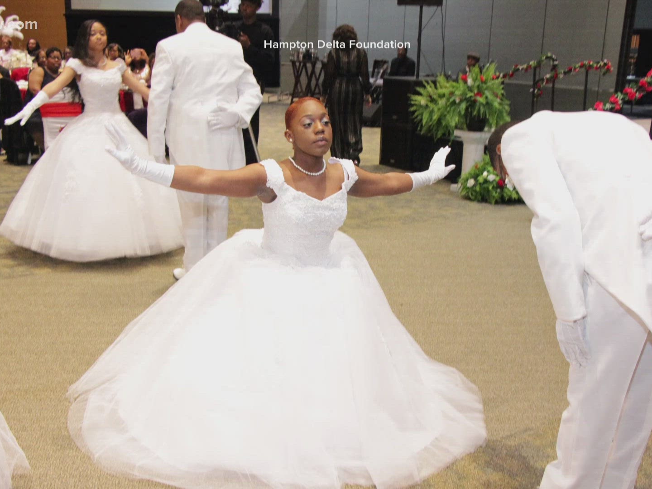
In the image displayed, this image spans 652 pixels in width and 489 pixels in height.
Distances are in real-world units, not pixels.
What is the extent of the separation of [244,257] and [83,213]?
2477 millimetres

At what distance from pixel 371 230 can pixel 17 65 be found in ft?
23.2

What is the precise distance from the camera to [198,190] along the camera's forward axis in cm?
285

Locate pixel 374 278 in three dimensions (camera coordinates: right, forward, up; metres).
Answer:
(0.21, 3.09, -0.14)

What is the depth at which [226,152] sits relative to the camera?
4.74 meters

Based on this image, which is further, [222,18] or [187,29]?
[222,18]

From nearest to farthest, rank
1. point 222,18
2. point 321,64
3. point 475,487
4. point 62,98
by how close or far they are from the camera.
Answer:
point 475,487, point 222,18, point 62,98, point 321,64

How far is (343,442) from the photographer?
266 centimetres

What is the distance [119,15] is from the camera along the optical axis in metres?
12.8

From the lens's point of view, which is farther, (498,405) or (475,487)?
(498,405)

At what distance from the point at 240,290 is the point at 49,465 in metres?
0.95

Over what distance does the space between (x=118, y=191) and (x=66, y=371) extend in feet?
6.27

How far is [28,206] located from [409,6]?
5.88m

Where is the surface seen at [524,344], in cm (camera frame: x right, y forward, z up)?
(109, 400, -55)

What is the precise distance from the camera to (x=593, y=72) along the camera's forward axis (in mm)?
7639

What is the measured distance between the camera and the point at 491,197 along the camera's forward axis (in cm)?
745

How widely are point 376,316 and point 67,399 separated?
1437 mm

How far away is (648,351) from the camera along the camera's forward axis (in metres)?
2.15

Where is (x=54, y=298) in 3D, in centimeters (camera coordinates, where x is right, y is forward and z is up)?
(-168, 455, -33)

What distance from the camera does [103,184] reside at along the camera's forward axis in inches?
203

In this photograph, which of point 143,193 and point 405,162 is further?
point 405,162

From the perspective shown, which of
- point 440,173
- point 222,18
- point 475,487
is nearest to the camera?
point 475,487

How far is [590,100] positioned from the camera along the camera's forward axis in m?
7.74
